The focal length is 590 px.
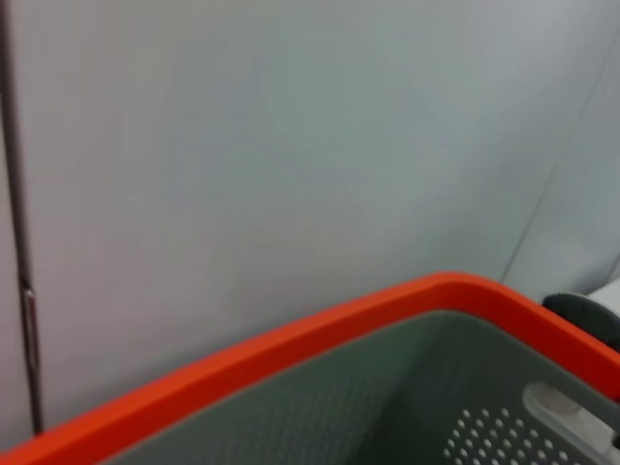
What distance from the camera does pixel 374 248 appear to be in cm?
38.2

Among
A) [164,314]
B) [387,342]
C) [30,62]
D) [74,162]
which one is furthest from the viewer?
[387,342]

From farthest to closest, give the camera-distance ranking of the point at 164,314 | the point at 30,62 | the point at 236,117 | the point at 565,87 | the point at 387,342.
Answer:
1. the point at 565,87
2. the point at 387,342
3. the point at 164,314
4. the point at 236,117
5. the point at 30,62

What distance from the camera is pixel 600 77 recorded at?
1.492 feet

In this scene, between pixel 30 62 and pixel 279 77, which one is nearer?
pixel 30 62

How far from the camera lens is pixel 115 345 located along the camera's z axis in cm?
28.8

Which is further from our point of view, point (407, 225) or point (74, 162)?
point (407, 225)

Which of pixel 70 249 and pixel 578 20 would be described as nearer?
pixel 70 249

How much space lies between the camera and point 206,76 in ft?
0.78

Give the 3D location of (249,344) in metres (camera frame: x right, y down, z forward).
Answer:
(-0.026, 0.051, 0.280)

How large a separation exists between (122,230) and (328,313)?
0.377 feet

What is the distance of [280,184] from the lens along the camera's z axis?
0.30 metres

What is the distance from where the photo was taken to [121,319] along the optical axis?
0.921ft

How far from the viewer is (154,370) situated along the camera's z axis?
315 mm

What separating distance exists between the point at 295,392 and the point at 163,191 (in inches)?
5.26

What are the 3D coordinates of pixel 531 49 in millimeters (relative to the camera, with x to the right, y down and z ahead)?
(142, -116, 371)

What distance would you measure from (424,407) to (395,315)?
0.326ft

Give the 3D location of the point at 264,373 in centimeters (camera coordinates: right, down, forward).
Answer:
(-1.9, 6.7, 29.0)

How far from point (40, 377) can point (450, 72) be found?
26.3 centimetres

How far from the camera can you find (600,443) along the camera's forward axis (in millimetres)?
357

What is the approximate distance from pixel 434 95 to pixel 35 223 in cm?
21.9

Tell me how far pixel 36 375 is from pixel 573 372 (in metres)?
0.28

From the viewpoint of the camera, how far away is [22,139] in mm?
209
